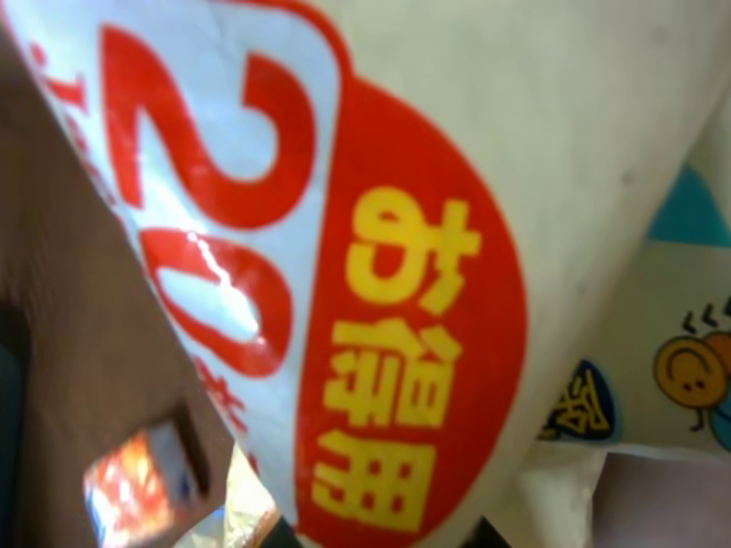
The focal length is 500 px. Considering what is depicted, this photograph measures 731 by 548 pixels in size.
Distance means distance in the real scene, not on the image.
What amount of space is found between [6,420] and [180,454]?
21.5 centimetres

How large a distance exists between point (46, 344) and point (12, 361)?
0.179 feet

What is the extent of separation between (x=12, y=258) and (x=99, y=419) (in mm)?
183

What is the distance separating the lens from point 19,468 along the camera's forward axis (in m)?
0.417

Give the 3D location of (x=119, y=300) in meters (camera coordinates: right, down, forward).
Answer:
(-0.171, 0.018, 0.342)

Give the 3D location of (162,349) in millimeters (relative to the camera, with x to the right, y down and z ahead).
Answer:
(-131, 48, 317)

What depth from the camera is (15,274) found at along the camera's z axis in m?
0.424

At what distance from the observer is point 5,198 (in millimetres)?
437

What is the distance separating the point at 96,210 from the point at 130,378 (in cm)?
12.5

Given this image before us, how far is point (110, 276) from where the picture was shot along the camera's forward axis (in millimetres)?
349

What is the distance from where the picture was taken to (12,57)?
1.426ft

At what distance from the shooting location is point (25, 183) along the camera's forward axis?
1.374ft

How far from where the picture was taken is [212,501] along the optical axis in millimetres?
292

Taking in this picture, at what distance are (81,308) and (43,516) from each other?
351mm

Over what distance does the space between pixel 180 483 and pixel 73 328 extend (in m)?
0.156

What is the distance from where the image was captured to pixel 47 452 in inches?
15.41

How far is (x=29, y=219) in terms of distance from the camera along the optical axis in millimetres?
413

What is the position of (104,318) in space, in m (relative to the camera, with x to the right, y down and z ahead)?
(-0.187, 0.032, 0.352)
